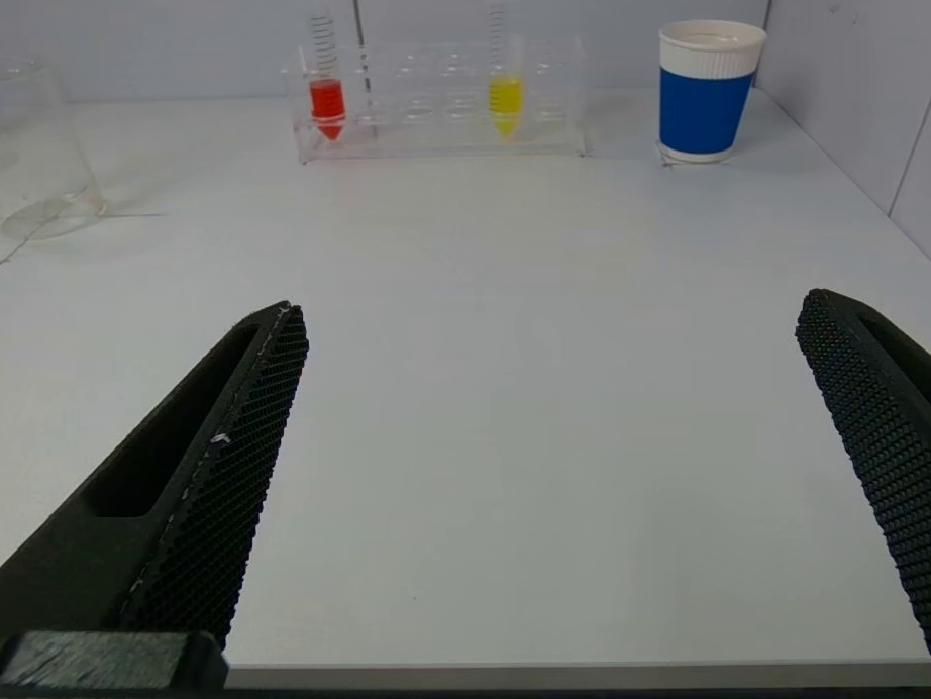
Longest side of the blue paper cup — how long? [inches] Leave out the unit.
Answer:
4.4
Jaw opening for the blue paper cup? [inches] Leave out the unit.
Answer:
2.5
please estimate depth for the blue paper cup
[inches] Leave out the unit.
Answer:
18.1
